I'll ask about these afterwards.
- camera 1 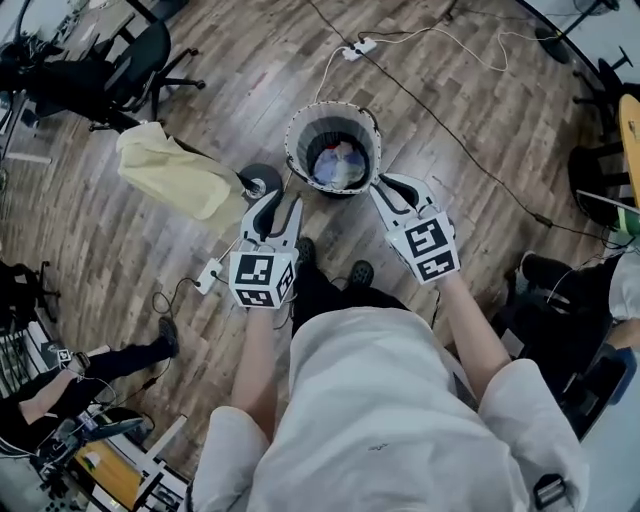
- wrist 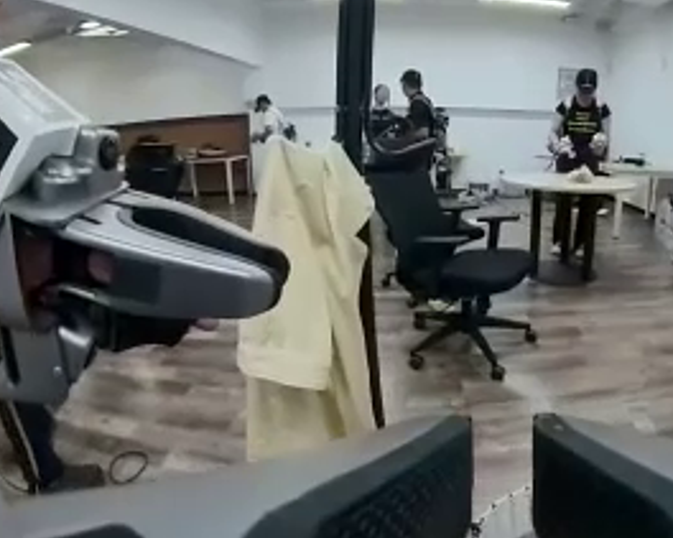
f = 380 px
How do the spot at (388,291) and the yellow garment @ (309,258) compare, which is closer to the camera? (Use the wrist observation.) The yellow garment @ (309,258).
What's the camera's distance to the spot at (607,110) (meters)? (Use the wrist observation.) 2.45 m.
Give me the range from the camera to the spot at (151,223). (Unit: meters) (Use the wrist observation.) 0.23 m.
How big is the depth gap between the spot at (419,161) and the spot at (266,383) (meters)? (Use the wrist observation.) 1.42 m.
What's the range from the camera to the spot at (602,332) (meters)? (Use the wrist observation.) 1.73 m.
